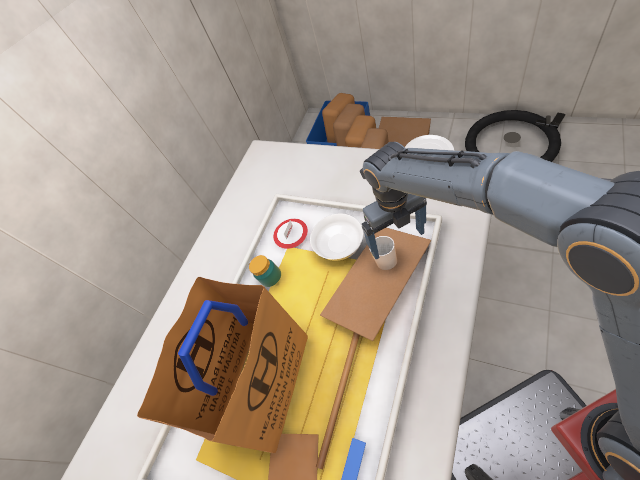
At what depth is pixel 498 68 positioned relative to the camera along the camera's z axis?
6.906 feet

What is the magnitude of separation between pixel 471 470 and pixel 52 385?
147.1cm

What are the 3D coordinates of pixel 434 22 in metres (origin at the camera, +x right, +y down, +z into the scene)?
(0.611, -1.161, 2.010)

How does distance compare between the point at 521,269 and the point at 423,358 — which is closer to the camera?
the point at 423,358

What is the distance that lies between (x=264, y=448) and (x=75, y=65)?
130.6 cm

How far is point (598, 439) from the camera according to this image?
61.2 centimetres

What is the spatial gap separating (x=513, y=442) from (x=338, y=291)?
0.83 metres

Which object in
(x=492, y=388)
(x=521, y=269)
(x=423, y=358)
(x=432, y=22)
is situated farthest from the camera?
(x=432, y=22)

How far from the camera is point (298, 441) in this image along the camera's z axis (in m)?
0.94

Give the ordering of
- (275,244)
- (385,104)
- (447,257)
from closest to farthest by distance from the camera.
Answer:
(447,257) < (275,244) < (385,104)

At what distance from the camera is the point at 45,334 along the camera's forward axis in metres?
1.29

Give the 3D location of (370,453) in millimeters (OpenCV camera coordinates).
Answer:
(120, 509, 898)

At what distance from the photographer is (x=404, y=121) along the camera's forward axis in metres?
2.27

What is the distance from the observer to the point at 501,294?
1.75 m

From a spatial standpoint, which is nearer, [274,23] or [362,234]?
[362,234]

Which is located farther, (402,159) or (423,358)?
(423,358)

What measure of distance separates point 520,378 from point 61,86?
6.559 ft

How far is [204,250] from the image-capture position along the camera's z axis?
1.38 m

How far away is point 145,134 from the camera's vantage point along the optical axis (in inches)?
60.34

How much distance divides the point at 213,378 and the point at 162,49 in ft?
4.37

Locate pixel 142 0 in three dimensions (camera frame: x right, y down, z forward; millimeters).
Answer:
(-671, -906, 1423)

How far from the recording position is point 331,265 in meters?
1.19

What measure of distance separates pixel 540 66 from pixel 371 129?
0.97m
